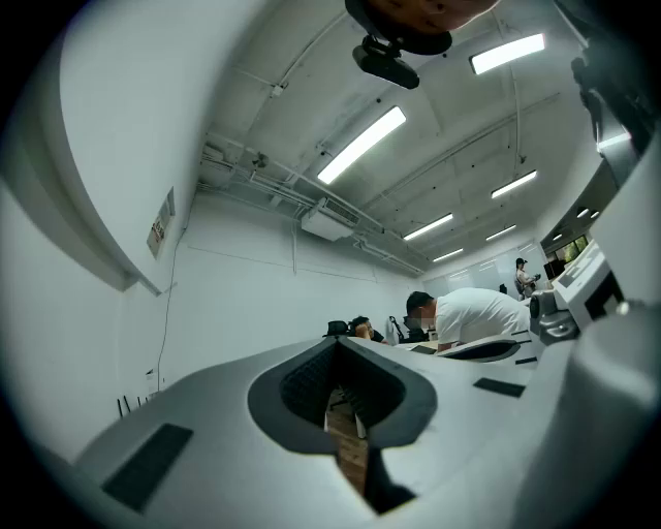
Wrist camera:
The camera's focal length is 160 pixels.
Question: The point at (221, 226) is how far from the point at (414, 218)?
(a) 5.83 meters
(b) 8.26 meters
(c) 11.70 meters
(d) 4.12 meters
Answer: d

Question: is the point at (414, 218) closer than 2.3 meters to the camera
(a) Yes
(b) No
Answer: b

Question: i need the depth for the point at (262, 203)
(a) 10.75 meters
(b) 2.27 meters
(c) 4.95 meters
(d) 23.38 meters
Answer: b

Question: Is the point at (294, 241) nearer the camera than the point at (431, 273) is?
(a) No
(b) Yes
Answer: b

